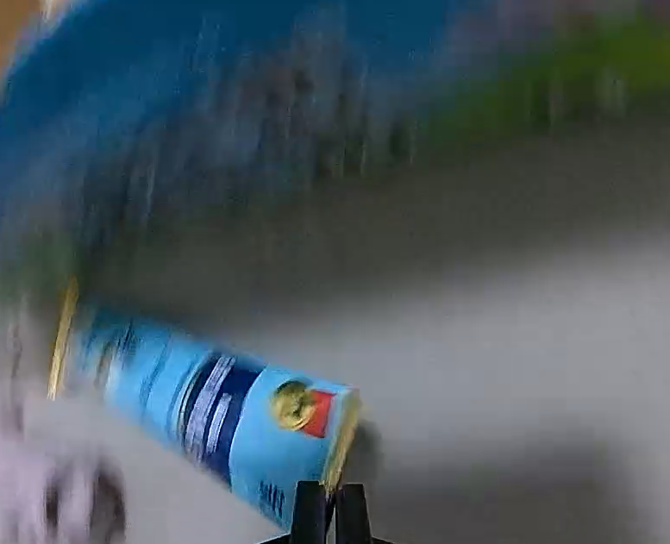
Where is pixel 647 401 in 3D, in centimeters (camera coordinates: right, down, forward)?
(6.9, 2.6, 10.0)

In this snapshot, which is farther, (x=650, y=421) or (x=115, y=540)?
(x=115, y=540)

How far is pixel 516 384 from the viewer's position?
0.376 feet

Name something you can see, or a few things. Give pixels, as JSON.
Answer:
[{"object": "blue packet", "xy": [212, 411]}]

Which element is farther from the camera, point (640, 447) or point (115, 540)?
point (115, 540)

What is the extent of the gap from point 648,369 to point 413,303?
5.9 cm

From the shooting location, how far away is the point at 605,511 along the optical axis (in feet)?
0.322

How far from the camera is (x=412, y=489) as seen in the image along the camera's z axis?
4.76 inches

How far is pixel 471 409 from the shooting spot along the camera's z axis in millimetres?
118

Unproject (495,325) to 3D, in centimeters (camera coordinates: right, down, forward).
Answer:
(3.7, 1.2, 11.9)

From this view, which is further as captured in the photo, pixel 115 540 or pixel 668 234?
pixel 115 540

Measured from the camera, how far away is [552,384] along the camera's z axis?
0.111 m

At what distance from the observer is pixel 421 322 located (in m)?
0.128

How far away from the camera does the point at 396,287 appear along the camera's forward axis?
0.434ft

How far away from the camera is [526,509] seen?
107mm

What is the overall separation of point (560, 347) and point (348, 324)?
5.4 cm

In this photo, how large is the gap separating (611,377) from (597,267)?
25 mm
